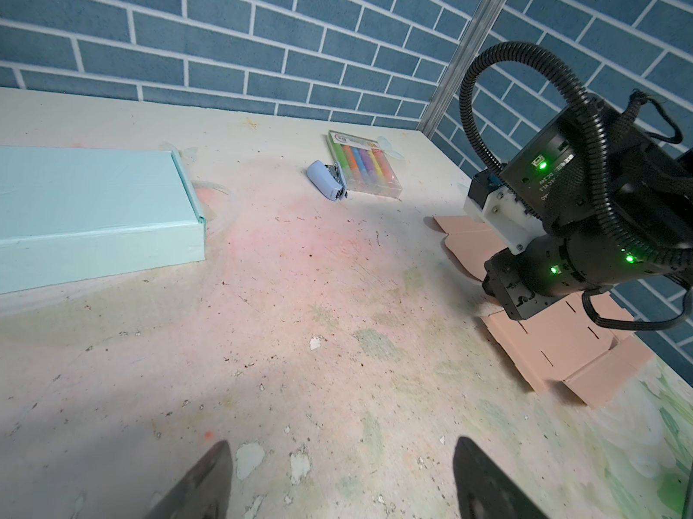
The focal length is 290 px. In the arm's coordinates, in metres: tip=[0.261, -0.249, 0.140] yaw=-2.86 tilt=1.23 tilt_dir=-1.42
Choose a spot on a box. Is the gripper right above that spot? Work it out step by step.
Box: pixel (46, 215)
Spot straight below the gripper: (263, 512)
Error right in the picture ≈ -0.190 m
Error up in the picture ≈ 0.155 m
Picture right, in the arm's axes = (cos(yaw), sin(yaw)) = (cos(-2.86), sin(-2.86)) = (-0.961, -0.278)
Picture up, in the arm's axes = (-sin(yaw), cos(yaw)) = (0.278, -0.961)
Move = error right × picture right + error up × picture up = -0.190 × (-0.961, -0.278) + 0.155 × (0.278, -0.961) = (0.226, -0.096) m
Goal = tip + move = (0.261, -0.249) + (0.226, -0.096) = (0.487, -0.345) m
Distance to move = √(0.226² + (-0.096)²) = 0.246 m
Lined up (within 0.02 m)? 0.246 ≥ 0.02, so no
